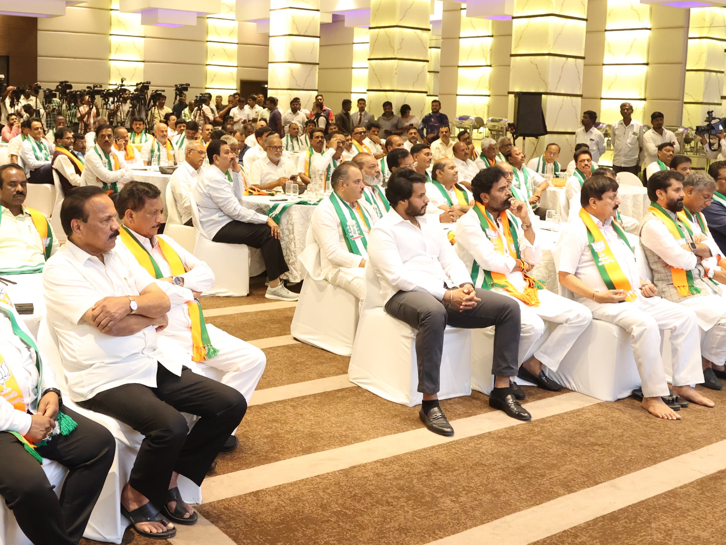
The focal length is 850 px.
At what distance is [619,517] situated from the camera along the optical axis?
132 inches

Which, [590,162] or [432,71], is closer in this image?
[590,162]

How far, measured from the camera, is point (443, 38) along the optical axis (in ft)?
59.9

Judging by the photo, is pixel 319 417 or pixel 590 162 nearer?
pixel 319 417

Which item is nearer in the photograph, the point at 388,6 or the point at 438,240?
the point at 438,240

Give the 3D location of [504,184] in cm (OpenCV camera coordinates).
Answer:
(74, -47, 455)

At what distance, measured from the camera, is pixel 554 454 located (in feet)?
12.9

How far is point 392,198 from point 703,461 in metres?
1.86

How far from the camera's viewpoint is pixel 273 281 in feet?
22.4

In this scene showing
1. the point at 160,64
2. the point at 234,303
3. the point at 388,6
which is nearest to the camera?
the point at 234,303

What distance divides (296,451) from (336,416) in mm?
480

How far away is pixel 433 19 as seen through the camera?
879 inches

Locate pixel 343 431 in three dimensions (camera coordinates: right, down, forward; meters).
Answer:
(-0.10, 0.74, 4.04)

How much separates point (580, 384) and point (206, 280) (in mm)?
2326

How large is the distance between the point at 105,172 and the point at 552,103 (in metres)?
7.37

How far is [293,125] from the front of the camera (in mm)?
9813

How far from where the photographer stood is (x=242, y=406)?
309cm

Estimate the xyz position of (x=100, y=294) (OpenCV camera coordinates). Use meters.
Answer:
(-0.92, 0.08, 2.91)

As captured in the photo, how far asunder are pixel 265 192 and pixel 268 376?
118 inches

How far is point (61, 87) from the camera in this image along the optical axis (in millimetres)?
15791

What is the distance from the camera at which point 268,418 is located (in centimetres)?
414

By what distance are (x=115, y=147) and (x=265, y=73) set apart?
1417cm

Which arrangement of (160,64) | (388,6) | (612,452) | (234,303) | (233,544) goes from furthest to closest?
(160,64)
(388,6)
(234,303)
(612,452)
(233,544)
